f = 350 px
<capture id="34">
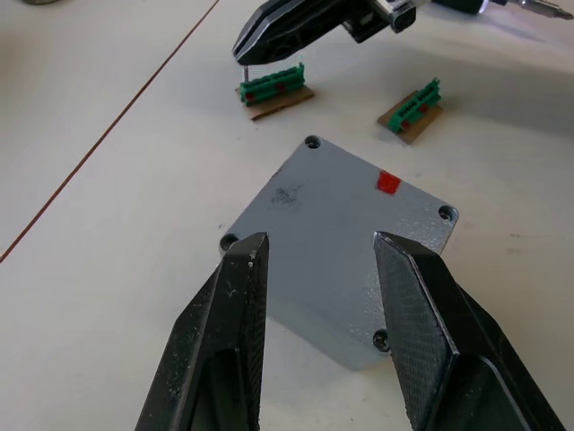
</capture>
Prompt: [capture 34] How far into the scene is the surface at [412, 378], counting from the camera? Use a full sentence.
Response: The distance from the camera to the surface at [412, 378] is 7.1 cm.

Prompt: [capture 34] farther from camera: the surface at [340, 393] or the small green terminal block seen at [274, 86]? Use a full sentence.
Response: Of the surface at [340, 393] and the small green terminal block seen at [274, 86], the one sitting further away is the small green terminal block seen at [274, 86].

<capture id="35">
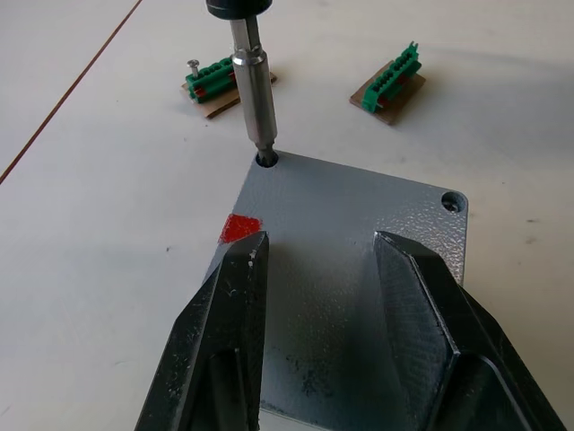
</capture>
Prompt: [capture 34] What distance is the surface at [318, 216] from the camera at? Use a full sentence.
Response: The surface at [318, 216] appears at a camera distance of 14.2 cm.

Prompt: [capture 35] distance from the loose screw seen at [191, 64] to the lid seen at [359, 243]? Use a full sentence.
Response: Going straight from the loose screw seen at [191, 64] to the lid seen at [359, 243] covers 14.1 cm.

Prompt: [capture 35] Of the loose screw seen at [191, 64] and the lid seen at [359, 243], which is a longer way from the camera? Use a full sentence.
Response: Depth comparison of the loose screw seen at [191, 64] and the lid seen at [359, 243]: the farther is the loose screw.

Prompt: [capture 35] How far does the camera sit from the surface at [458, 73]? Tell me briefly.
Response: The depth of the surface at [458, 73] is 21.7 cm.

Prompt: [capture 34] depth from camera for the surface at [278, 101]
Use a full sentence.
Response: The range from the camera to the surface at [278, 101] is 23.8 cm.

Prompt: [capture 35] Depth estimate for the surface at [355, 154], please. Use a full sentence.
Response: The camera sees the surface at [355, 154] at a depth of 18.8 cm.

